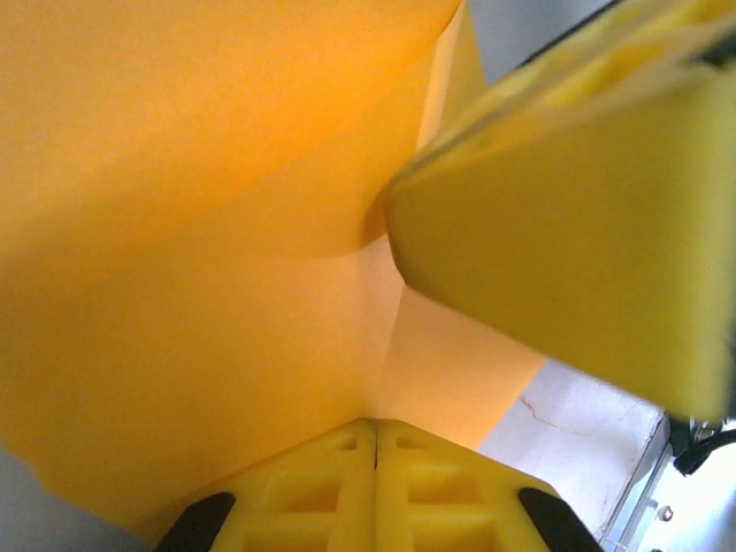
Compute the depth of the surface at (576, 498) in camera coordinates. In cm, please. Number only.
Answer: 18
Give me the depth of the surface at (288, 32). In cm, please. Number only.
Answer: 6
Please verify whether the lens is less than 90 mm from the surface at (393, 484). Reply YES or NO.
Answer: YES
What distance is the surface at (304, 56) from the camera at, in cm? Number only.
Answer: 7
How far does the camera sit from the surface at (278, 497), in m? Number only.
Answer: 0.07
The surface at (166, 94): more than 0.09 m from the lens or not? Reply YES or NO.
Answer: NO
